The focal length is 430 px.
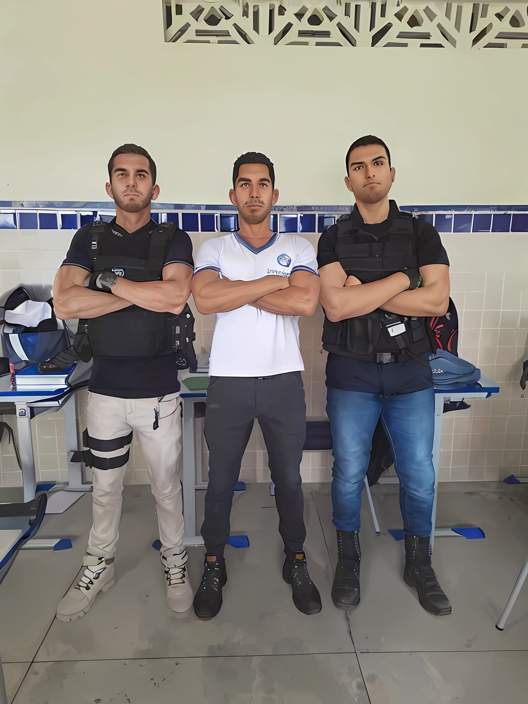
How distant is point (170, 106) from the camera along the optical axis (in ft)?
8.51

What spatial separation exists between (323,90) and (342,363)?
1.77 meters

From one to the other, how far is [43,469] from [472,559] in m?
2.71

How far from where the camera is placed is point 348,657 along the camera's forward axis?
1675mm

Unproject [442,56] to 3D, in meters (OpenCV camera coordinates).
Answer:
(1.09, -1.80, 2.64)

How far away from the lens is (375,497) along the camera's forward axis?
114 inches

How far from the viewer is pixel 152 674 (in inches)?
63.0

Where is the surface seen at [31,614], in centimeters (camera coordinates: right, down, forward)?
(-101, 114, 188)

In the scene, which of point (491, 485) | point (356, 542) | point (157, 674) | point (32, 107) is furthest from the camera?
point (491, 485)

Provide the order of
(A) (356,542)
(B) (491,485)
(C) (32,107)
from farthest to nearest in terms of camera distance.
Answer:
(B) (491,485) → (C) (32,107) → (A) (356,542)

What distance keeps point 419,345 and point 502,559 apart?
1301 mm

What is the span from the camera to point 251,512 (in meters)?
2.71

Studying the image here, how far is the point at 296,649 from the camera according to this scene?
1.71 meters

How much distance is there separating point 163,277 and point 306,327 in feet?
4.20

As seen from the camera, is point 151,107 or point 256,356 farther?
point 151,107

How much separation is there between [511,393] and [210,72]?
2878mm

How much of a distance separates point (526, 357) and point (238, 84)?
2603mm

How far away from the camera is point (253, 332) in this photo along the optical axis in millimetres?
1763

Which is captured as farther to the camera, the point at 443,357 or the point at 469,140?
the point at 469,140

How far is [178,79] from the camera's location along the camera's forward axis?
2574 mm

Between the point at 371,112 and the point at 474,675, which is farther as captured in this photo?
the point at 371,112

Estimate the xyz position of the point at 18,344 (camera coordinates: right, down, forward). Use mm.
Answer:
(-1373, -43, 2426)

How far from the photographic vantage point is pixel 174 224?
1.90 m
